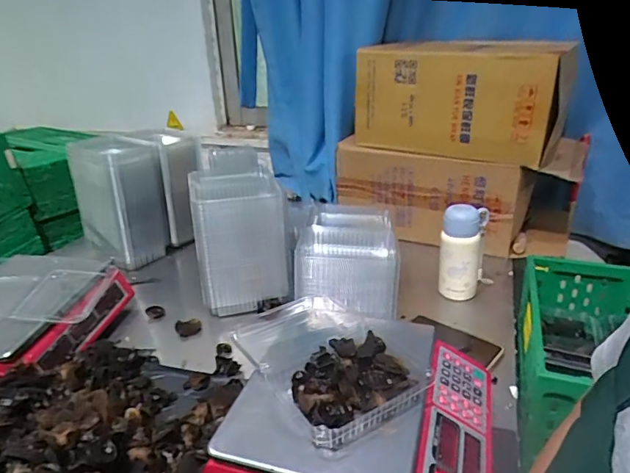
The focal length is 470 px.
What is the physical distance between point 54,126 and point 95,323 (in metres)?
1.983

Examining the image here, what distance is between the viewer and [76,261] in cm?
92.6

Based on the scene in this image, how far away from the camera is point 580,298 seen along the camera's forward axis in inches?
38.00

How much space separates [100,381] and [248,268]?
0.314 m

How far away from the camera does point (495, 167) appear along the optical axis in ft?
3.368

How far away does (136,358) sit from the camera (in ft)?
2.662

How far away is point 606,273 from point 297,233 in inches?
25.52

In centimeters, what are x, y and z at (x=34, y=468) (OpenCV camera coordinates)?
(-28.9, 23.9, 48.8)

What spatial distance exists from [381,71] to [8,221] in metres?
1.191

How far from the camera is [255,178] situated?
40.87 inches

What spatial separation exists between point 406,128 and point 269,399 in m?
0.696

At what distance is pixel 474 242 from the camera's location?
894 mm

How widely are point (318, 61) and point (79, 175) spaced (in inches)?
25.05

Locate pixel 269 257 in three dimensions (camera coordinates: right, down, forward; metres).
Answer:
(-0.086, 0.040, 0.906)

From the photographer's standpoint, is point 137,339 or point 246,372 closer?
point 246,372

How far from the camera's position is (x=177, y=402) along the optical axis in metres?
0.737

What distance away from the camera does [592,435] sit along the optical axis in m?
0.276

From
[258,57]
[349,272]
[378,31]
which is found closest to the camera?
[349,272]

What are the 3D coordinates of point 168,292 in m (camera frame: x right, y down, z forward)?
(-0.326, 0.125, 1.055)

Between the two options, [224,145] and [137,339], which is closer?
[137,339]

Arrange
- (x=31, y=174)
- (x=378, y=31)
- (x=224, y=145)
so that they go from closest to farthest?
(x=378, y=31)
(x=31, y=174)
(x=224, y=145)

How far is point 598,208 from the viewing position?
4.322 feet

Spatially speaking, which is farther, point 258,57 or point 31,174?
point 31,174
